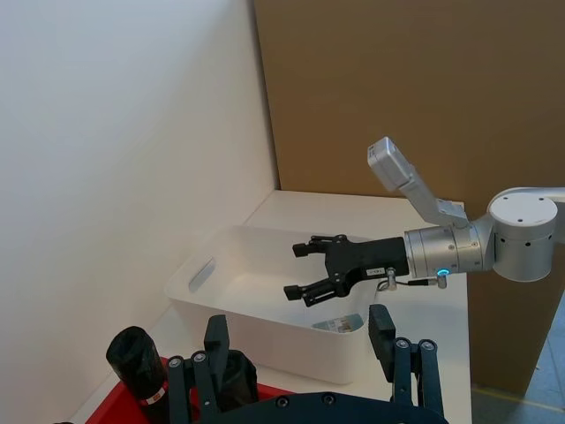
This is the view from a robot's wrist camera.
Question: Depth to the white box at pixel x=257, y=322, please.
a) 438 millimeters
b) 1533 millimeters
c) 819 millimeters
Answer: a)

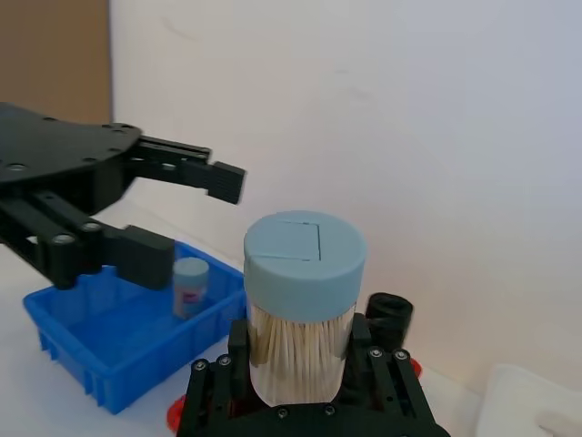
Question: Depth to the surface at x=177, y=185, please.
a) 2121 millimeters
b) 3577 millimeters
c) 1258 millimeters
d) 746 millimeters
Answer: d)

